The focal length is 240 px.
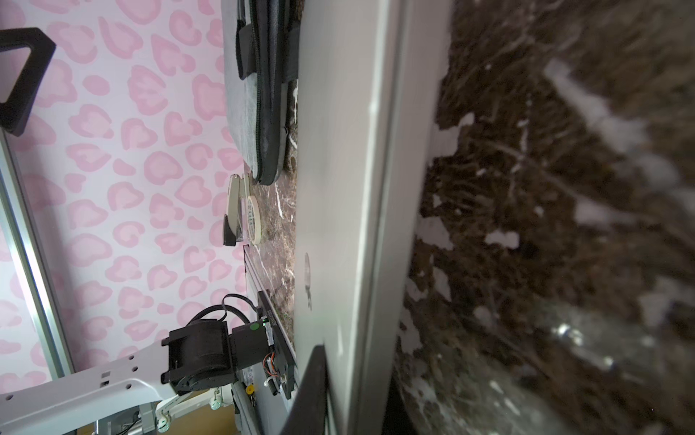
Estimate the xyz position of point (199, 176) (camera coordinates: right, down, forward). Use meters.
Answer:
(-0.359, -0.097, 0.600)

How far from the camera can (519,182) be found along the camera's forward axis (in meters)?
0.081

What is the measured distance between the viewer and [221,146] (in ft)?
1.986

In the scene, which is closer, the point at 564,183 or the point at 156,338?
the point at 564,183

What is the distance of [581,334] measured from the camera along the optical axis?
0.234ft

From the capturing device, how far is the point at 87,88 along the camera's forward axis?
47.0 cm

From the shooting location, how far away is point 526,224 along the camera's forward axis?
0.264ft

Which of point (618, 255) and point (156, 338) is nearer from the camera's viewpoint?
point (618, 255)

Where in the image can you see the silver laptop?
(338,188)

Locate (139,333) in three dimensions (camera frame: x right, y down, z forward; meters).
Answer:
(-0.525, 0.274, 0.620)

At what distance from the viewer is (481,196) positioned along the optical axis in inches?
3.64

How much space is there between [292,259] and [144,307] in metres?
0.558

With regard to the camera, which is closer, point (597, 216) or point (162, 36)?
point (597, 216)

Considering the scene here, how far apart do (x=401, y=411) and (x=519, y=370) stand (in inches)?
1.75

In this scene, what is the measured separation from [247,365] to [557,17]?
48.0cm

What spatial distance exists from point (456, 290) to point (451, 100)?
2.93 inches

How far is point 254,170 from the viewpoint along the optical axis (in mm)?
287

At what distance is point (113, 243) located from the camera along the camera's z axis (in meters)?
0.550
